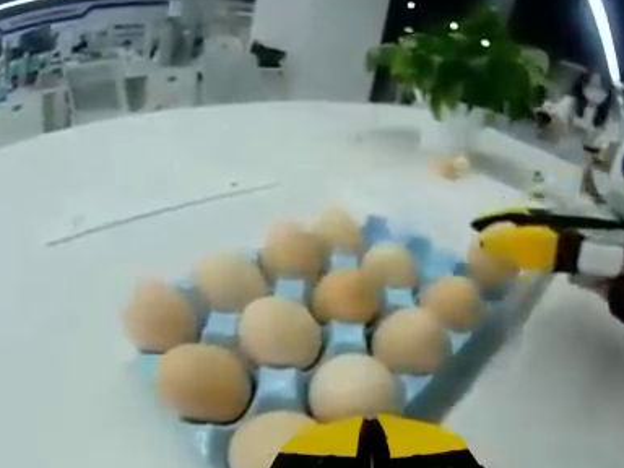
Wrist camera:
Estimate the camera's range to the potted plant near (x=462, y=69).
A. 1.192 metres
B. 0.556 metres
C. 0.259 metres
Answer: B.
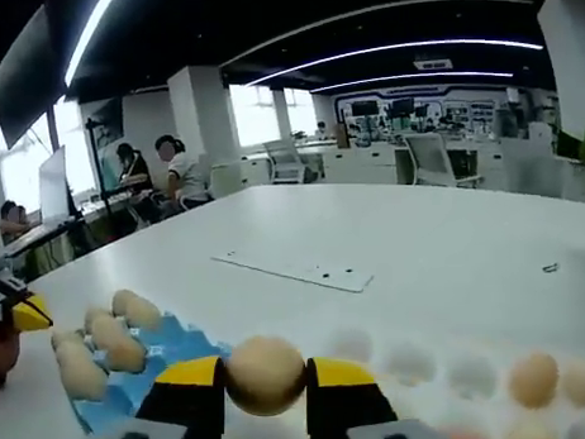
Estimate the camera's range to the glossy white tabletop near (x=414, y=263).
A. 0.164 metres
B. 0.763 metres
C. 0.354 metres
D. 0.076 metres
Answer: C.
